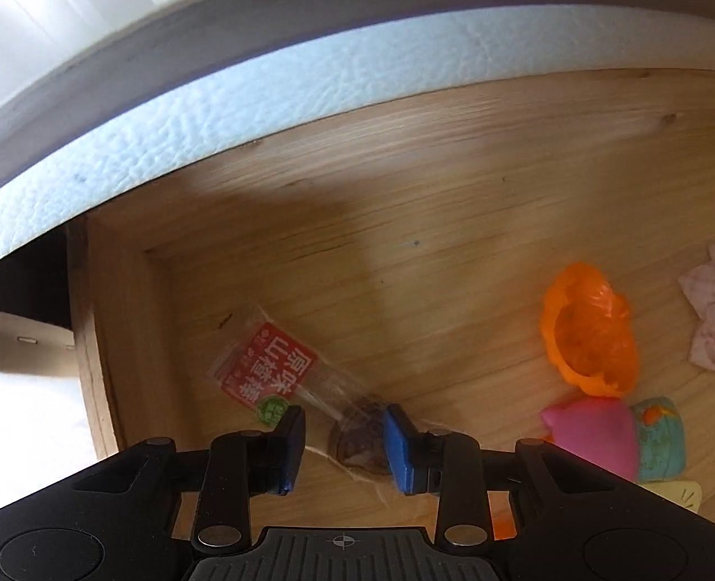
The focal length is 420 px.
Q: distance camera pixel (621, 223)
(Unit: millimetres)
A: 188 millimetres
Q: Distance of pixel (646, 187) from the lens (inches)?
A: 7.5 inches
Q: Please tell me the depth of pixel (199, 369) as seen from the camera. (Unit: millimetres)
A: 182 millimetres
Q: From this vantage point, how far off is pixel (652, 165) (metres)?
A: 0.193 metres
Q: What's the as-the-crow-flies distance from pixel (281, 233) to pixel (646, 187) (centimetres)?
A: 20.3 centimetres
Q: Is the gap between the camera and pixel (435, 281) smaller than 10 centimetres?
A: no
